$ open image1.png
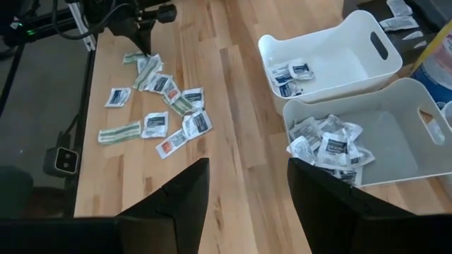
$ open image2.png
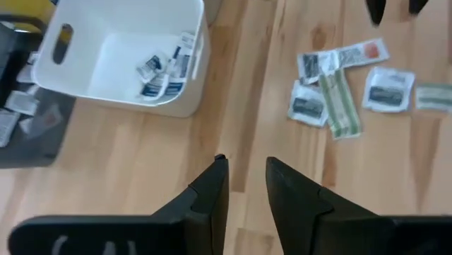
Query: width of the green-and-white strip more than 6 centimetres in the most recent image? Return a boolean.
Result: false
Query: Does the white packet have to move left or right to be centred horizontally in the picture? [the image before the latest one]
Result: right
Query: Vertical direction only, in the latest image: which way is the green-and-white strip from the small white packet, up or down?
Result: down
